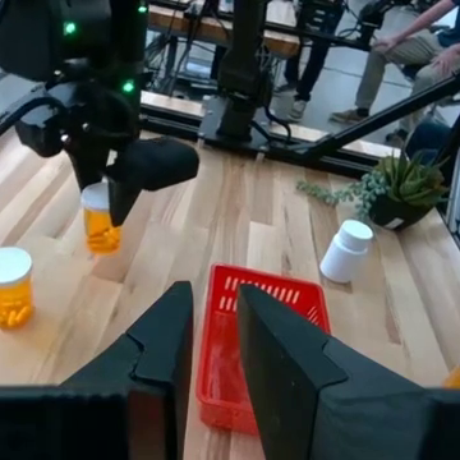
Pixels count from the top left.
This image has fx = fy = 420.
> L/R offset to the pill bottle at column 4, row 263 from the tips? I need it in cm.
left by 16.4
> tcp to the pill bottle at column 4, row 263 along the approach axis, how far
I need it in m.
0.230
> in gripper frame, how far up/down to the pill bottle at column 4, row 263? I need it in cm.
down by 9.1
